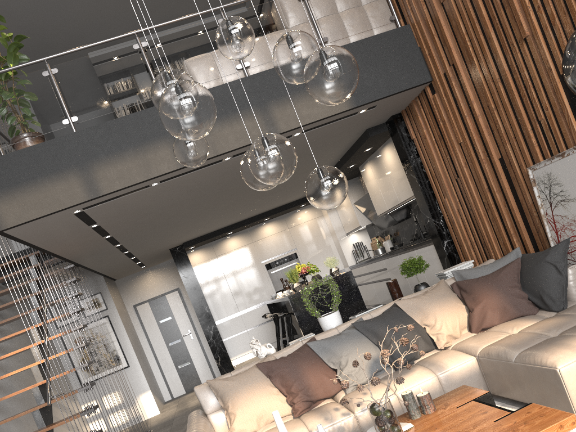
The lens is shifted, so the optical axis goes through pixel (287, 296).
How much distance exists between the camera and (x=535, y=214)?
429 centimetres

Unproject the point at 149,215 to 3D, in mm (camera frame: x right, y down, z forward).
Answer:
(-1606, -942, 5725)

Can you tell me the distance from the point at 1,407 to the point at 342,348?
168 inches

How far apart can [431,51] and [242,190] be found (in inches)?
110

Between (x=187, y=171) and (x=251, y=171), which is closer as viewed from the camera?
(x=251, y=171)

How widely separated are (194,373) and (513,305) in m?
7.40

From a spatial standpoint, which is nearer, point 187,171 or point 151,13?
point 187,171

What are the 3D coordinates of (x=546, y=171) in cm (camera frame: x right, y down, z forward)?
(207, -100, 395)

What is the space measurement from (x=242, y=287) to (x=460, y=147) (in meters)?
5.21

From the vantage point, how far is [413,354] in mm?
3827

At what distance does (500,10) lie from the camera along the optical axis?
3.79m

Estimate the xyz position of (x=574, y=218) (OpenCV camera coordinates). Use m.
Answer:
(2.22, -0.60, 3.82)

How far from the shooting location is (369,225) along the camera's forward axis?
918 centimetres

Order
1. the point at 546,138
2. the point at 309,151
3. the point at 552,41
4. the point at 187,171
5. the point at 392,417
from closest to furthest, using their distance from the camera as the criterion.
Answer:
the point at 392,417 < the point at 552,41 < the point at 546,138 < the point at 187,171 < the point at 309,151

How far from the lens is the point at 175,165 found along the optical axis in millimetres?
4452

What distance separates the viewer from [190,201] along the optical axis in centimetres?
587

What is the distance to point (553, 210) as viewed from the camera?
4005 mm

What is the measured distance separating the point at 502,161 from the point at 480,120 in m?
0.43

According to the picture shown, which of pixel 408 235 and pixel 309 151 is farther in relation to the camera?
pixel 408 235

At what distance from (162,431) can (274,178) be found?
18.8 feet

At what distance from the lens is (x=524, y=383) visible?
3.05 metres

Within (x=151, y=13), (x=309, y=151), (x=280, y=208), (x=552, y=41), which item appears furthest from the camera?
(x=280, y=208)

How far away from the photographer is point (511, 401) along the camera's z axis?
3347 mm
